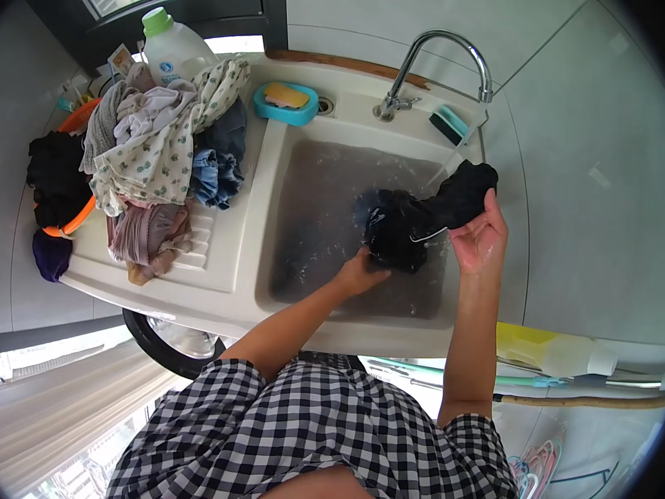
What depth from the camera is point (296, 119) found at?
490mm

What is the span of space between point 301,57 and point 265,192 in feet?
1.059

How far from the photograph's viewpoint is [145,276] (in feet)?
1.343

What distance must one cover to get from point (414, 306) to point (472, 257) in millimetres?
285

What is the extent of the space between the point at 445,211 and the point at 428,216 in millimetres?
33

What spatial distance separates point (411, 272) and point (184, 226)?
1.634 feet

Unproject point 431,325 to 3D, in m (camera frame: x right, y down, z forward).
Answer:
(0.219, 0.165, 0.514)

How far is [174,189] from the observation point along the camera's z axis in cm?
37.2

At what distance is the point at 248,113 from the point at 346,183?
279 millimetres

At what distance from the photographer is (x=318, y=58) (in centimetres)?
44.9

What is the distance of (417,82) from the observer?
47.8 centimetres

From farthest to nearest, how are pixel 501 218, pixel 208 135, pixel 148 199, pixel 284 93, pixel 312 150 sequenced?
pixel 312 150, pixel 284 93, pixel 208 135, pixel 148 199, pixel 501 218

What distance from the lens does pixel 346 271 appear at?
48.0 cm

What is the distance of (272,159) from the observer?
491mm

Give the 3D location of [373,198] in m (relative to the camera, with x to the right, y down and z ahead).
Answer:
(0.096, -0.118, 0.578)

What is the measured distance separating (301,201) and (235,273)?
0.215 meters

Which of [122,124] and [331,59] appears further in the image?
[331,59]

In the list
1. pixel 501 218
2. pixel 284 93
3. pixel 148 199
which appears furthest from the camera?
pixel 284 93

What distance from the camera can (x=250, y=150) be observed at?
19.57 inches

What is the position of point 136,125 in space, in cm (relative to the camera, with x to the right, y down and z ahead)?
(-32.4, -21.0, 29.6)

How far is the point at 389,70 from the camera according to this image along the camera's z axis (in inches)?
18.48

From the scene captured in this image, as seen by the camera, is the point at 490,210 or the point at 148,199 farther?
the point at 148,199
